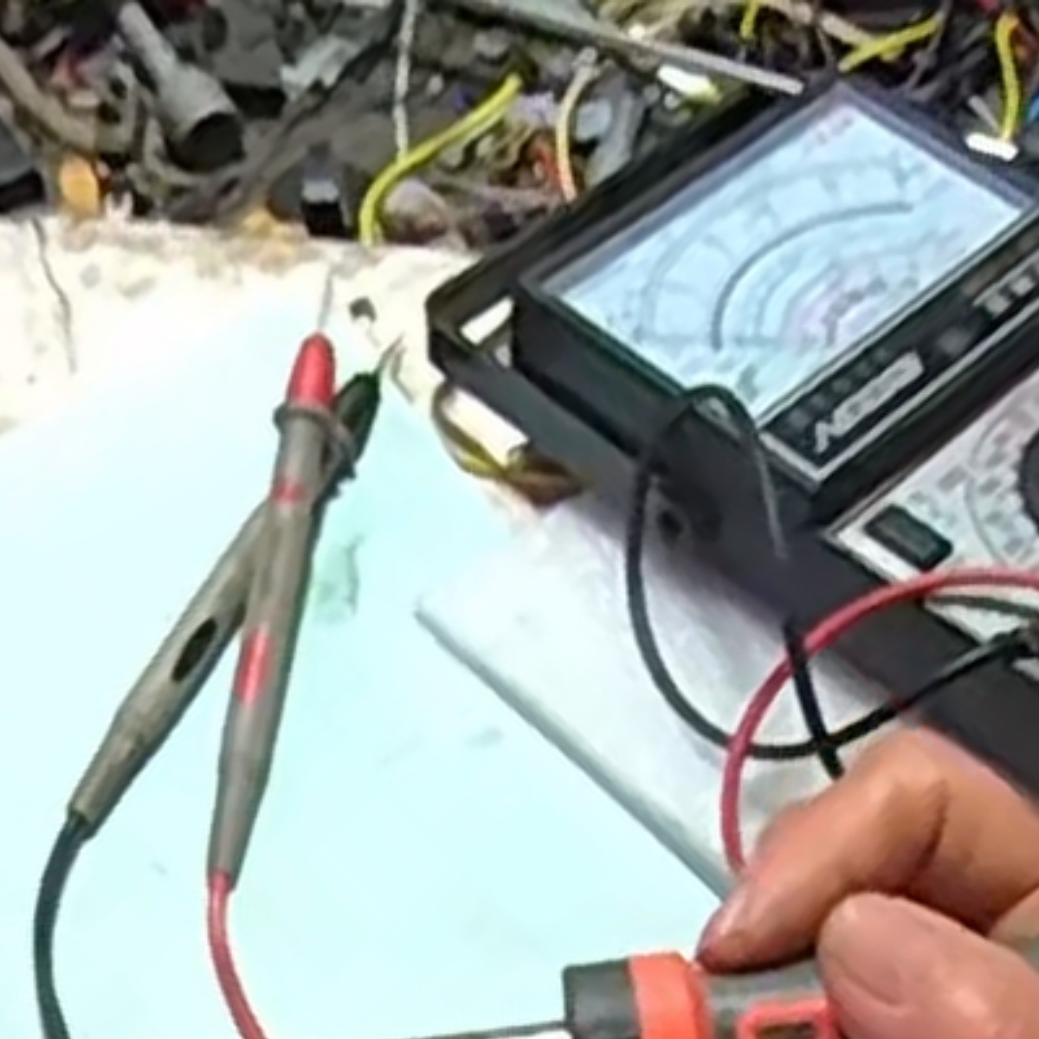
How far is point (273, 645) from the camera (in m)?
0.414
